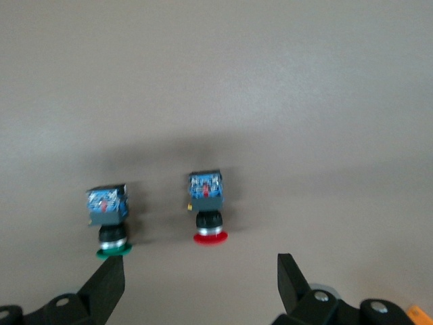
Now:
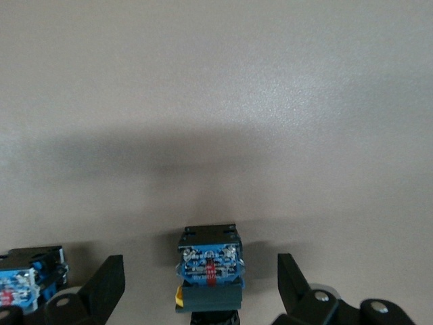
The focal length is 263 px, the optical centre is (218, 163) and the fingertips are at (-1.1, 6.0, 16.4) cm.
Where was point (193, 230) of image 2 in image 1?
[196, 171]
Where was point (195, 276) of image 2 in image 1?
[198, 192]
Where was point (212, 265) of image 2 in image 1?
[206, 186]
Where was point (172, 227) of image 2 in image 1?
[185, 171]
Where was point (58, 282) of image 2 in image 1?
[124, 202]
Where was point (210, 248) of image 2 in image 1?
[205, 177]
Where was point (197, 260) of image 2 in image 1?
[198, 184]
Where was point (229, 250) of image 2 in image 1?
[214, 178]
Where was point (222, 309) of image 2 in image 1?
[212, 210]
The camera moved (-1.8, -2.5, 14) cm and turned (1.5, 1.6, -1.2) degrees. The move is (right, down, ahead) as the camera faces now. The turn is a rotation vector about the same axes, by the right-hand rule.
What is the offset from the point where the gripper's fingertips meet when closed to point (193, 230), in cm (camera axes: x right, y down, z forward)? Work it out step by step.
Same point in image 1: (196, 171)
Lens distortion: small
Corrected for the turn = (196, 171) rotated by (-1.5, -1.6, 1.2) degrees = (188, 177)
Disparity in y = 177 - 230 = -53 px
Pixels from centre = 177 - 163 = 14 px
Depth = (focal length * move down - pixels from centre * move ahead) / disparity = (263 * (-2.5) - 14 * 14) / (-53) = (-657.5 - 196) / (-53) = -853.5 / (-53) = 16.1 cm
Right of the camera = (x - centre x) * depth / focal length = (193 - 218) * 16.1 / 263 = -1.5 cm
Down from the camera = (y - centre y) * depth / focal length = (230 - 163) * 16.1 / 263 = 4.1 cm
From the fingertips = (right, down, depth) - fingertips = (-1.5, 4.1, 16.1) - (-1.1, 6.0, 16.4) = (-0.4, -1.9, -0.3) cm
Between the fingers? no
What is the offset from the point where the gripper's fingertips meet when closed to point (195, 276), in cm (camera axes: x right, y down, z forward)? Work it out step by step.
Same point in image 1: (198, 192)
Lens distortion: small
Corrected for the turn = (198, 192) rotated by (-1.5, -1.6, 1.2) degrees = (190, 199)
Disparity in y = 199 - 276 = -77 px
Pixels from centre = 199 - 163 = 36 px
Depth = (focal length * move down - pixels from centre * move ahead) / disparity = (263 * (-2.5) - 36 * 14) / (-77) = (-657.5 - 504) / (-77) = -1161.5 / (-77) = 15.1 cm
Right of the camera = (x - centre x) * depth / focal length = (195 - 218) * 15.1 / 263 = -1.3 cm
Down from the camera = (y - centre y) * depth / focal length = (276 - 163) * 15.1 / 263 = 6.5 cm
From the fingertips = (right, down, depth) - fingertips = (-1.3, 6.5, 15.1) - (-1.1, 6.0, 16.4) = (-0.2, 0.5, -1.3) cm
Between the fingers? yes
